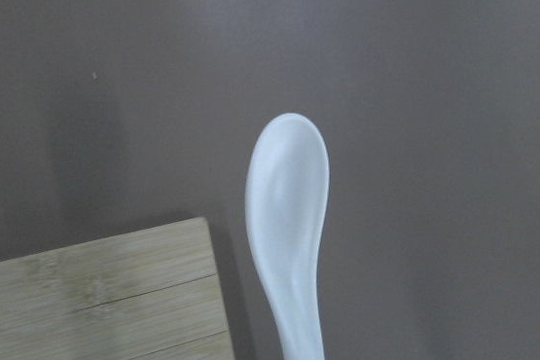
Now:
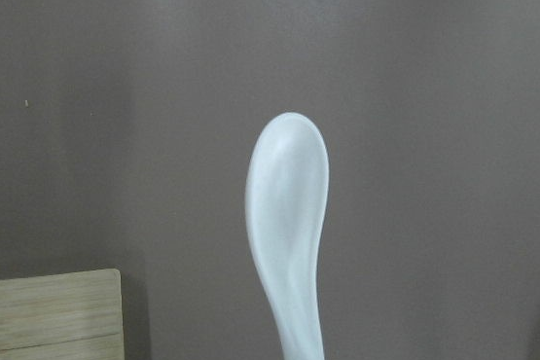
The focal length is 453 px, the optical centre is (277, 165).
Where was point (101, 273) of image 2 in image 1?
[191, 222]
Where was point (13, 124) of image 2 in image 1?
[83, 97]
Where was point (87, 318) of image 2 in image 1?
[184, 264]
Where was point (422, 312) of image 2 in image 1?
[481, 233]
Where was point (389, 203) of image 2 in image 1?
[437, 136]
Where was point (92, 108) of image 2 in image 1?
[153, 75]
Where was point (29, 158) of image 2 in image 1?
[104, 127]
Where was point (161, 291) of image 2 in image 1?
[243, 236]
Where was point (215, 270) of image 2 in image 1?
hidden
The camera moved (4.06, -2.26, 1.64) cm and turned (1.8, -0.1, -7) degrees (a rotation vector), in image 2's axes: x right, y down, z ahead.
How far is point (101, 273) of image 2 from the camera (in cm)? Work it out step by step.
Same point in image 1: (191, 222)
Lens distortion: small
Without the rotation = (191, 222) rotated by (-1.8, 0.1, 7) degrees = (184, 226)
Disparity in x = 184 − 101 = 83 px
Pixels from centre = 184 − 277 = -93 px
Depth = (focal length × move right − pixels from centre × move ahead) ÷ disparity = (453 × 4.06 − (-93) × 1.64) ÷ 83 = (1839.18 − (-152.52)) ÷ 83 = 1991.7 ÷ 83 = 24.0 cm
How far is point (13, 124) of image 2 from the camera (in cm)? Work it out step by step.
Same point in image 1: (83, 97)
Lens distortion: small
Without the rotation = (83, 97) rotated by (-1.8, 0.1, 7) degrees = (94, 89)
Disparity in x = 94 − 13 = 81 px
Pixels from centre = 94 − 277 = -183 px
Depth = (focal length × move right − pixels from centre × move ahead) ÷ disparity = (453 × 4.06 − (-183) × 1.64) ÷ 81 = (1839.18 − (-300.12)) ÷ 81 = 2139.3 ÷ 81 = 26.4 cm
